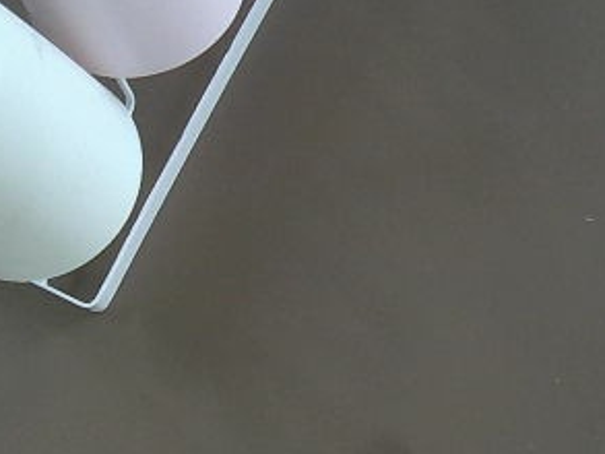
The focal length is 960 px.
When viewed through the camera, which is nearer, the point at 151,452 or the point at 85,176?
the point at 85,176

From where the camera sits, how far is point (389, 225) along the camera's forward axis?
0.40 metres

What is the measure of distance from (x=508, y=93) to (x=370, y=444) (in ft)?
0.51

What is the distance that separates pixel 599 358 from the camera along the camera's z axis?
0.38 meters

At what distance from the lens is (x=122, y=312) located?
1.301 ft

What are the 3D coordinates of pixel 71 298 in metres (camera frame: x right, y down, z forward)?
(-0.093, 0.029, 0.394)

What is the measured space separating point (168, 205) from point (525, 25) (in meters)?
0.17

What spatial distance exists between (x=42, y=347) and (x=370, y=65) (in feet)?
0.59

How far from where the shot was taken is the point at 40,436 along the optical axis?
15.27 inches

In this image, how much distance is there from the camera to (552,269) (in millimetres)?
385

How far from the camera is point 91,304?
0.39 m

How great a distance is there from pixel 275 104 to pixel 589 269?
14.7 cm

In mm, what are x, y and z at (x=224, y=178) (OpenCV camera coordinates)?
(-32, -20, 406)

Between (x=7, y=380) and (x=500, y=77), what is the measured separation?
0.784 ft

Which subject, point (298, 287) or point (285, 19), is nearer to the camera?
point (298, 287)

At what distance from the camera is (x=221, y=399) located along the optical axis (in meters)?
0.39

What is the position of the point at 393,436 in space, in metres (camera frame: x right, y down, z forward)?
(0.036, 0.083, 0.376)

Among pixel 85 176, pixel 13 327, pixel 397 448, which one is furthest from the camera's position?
pixel 13 327

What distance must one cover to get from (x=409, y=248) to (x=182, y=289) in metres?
0.10

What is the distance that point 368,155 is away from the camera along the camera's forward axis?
0.40m

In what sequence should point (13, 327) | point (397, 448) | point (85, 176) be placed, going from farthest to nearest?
1. point (13, 327)
2. point (397, 448)
3. point (85, 176)

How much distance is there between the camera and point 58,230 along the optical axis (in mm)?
291
